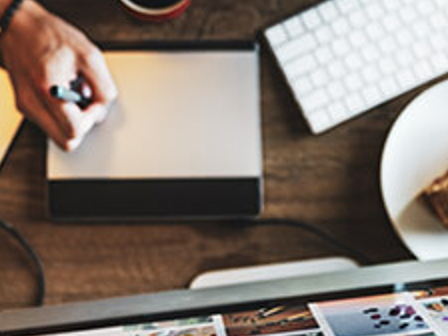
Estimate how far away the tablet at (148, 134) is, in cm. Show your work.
Edge pixels: (46, 142), (262, 142)
Physical size ≈ 27.6 cm
Size in pixels = 262 - 46 = 216 px
Focal length ≈ 750 px
Distance = focal length · physical size / size in pixels = 750 · 27.6 / 216 = 95.8 cm
